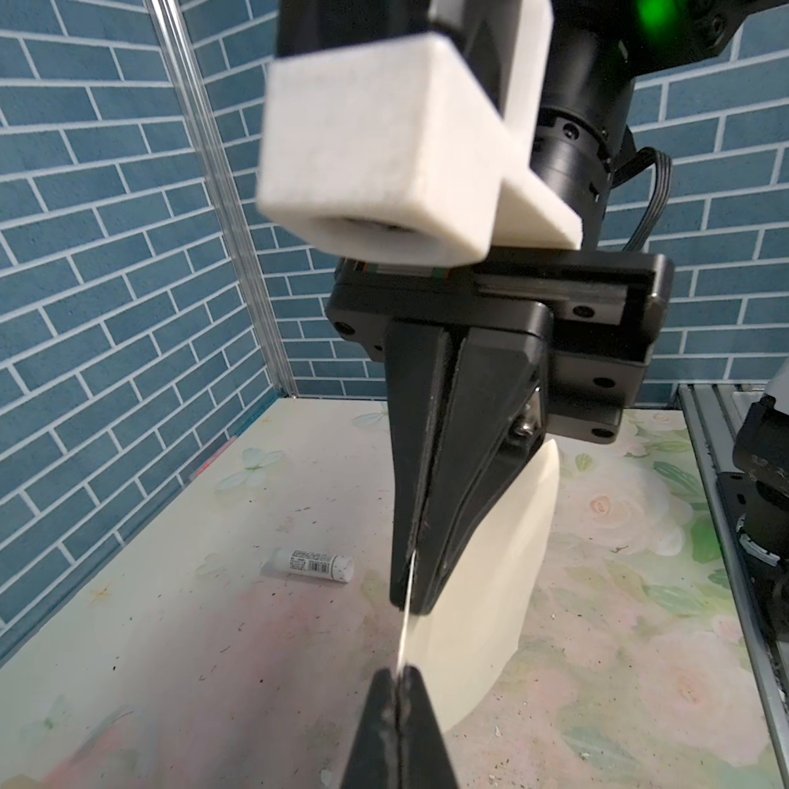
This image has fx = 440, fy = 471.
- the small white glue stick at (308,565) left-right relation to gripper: left
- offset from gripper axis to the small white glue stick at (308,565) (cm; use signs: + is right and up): [-9, -26]
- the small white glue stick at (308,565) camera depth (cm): 50
